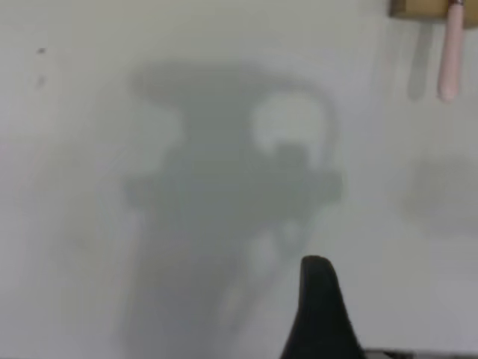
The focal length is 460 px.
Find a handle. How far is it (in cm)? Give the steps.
Location: (452, 59)
Edges: (443, 49), (461, 51)
Size in the image = sqrt((461 - 443)^2 + (51 - 49)^2) = 18 px
Physical size: about 1.1 cm
Depth = focal length * physical size / size in the image = 460 * 1.1 / 18 = 28.1 cm
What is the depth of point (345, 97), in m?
0.330
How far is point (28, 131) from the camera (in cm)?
32.2
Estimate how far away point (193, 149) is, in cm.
32.9
